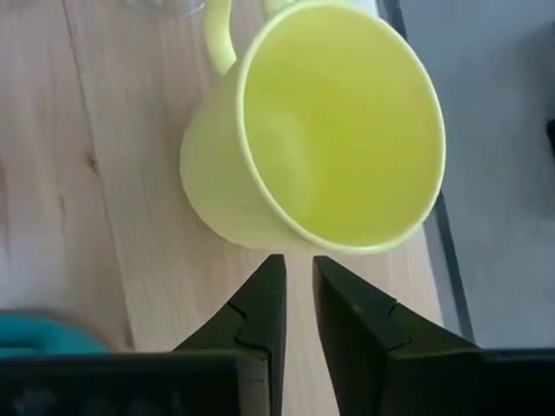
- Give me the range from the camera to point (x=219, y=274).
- about 0.19 meters
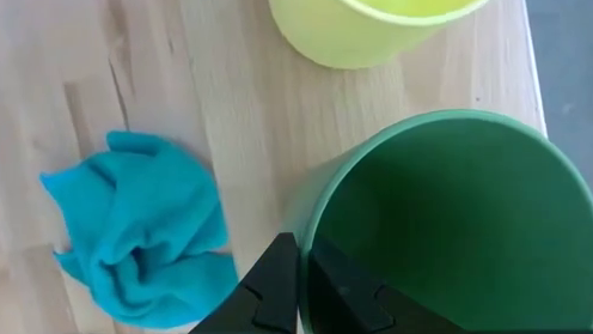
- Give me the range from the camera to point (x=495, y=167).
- about 0.13 meters
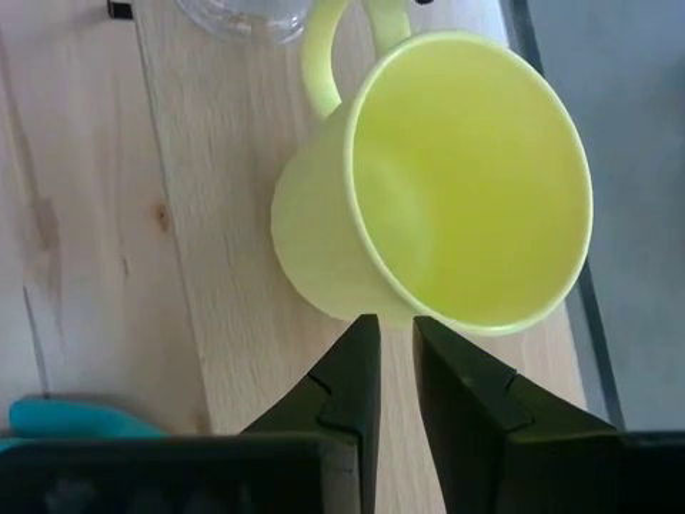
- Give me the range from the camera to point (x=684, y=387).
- about 1.77 meters
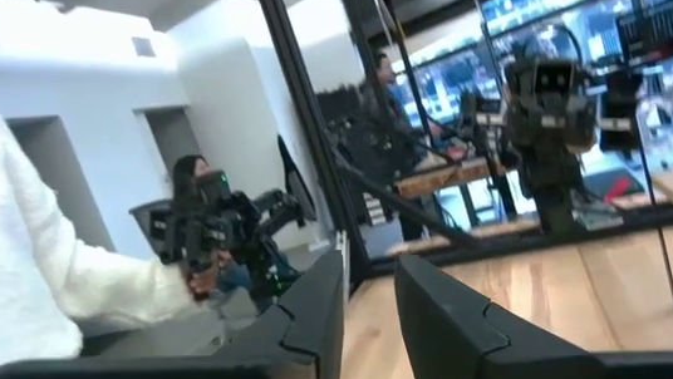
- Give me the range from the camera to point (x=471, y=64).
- about 4.37 meters
